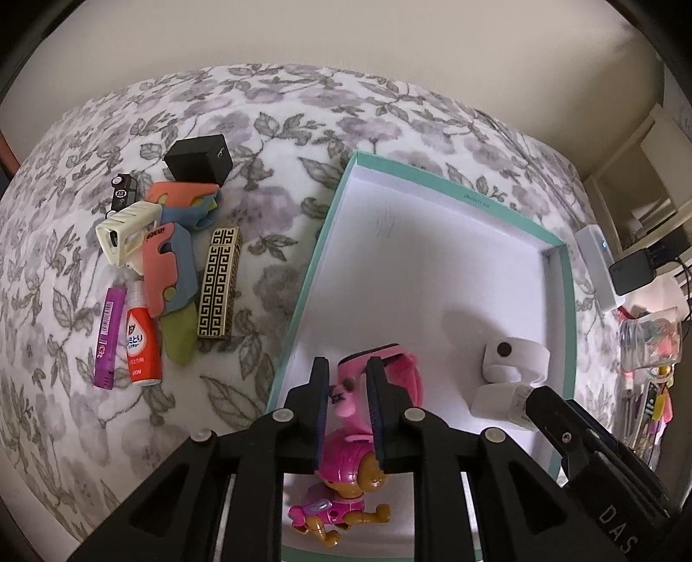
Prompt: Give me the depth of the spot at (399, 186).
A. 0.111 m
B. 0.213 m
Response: B

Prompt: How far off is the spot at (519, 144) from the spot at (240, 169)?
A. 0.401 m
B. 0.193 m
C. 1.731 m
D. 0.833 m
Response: A

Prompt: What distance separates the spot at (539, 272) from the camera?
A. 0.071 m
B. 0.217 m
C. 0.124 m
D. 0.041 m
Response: B

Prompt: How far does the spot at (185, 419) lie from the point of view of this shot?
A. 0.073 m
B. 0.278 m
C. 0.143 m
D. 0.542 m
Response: C

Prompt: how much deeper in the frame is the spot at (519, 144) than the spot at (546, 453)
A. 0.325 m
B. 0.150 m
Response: B

